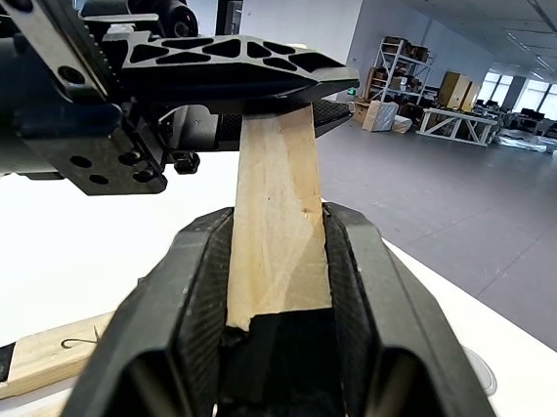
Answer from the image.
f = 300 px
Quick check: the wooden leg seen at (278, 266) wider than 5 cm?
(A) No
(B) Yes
A
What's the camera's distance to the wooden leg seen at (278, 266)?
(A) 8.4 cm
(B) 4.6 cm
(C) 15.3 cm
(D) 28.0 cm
A
